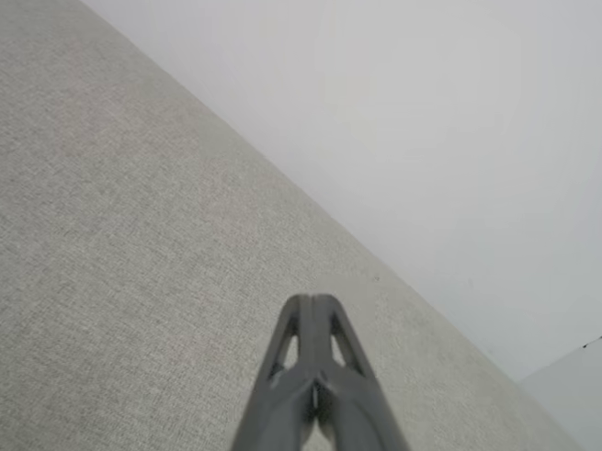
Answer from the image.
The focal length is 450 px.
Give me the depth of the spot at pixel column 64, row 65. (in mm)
It's about 335 mm away.
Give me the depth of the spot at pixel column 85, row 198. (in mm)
It's about 257 mm away.
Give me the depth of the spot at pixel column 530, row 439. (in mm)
It's about 474 mm away.
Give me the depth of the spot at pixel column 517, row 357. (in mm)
It's about 845 mm away.
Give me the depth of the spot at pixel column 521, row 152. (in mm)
It's about 646 mm away.
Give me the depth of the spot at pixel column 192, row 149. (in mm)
It's about 377 mm away.
